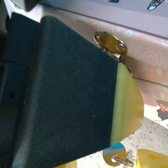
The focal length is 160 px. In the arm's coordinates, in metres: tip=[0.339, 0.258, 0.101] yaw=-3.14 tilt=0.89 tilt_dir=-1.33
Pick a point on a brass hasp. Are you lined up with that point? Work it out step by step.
Brass hasp: pixel (110, 42)
Where the gripper would land if lowered vertically: (106, 156)
Offset right in the image ≈ 0.012 m
Offset up in the image ≈ 0.057 m
Image right, in the arm's axes = (cos(yaw), sin(yaw)) = (cos(-3.14), sin(-3.14)) = (-1.000, -0.002)
Image up, in the arm's axes = (-sin(yaw), cos(yaw)) = (0.002, -1.000)
Move = offset right · image right + offset up · image up = 0.012 · (-1.000, -0.002) + 0.057 · (0.002, -1.000) = (-0.012, -0.057) m
New position = tip + move = (0.339, 0.258) + (-0.012, -0.057) = (0.327, 0.201) m
Distance to move = √((-0.012)² + (-0.057)²) = 0.058 m
Lined up (within 0.02 m)? 0.058 ≥ 0.02, so no
